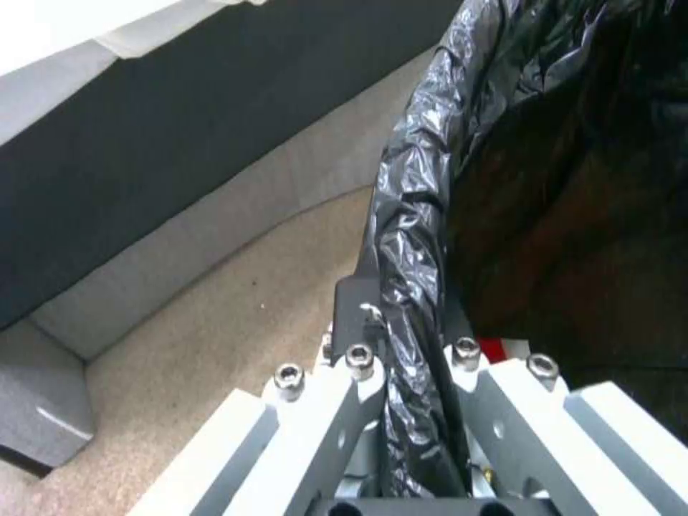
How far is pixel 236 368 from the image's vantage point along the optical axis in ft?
1.380

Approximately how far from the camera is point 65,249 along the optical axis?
1.054 ft

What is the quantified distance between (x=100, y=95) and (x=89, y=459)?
327 millimetres

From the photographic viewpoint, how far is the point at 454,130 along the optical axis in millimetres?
137

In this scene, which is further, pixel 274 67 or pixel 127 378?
pixel 127 378

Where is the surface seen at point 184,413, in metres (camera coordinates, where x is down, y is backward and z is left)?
(0.133, -0.405, 0.188)

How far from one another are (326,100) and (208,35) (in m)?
0.146

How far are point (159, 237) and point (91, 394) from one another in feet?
0.584

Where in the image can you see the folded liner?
(412,216)

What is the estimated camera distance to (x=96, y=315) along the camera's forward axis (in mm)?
447

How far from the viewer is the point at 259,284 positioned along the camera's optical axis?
485 millimetres

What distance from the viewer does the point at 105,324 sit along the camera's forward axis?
0.460 metres

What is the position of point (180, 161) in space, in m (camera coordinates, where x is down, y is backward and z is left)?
(-0.076, -0.347, 0.164)

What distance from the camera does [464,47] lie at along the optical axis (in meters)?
0.144

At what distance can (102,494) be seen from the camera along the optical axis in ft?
1.225

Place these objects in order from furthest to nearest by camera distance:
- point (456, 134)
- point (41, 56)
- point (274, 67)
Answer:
point (274, 67)
point (41, 56)
point (456, 134)

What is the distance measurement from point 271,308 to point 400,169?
0.356 m

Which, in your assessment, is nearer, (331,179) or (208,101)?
(208,101)
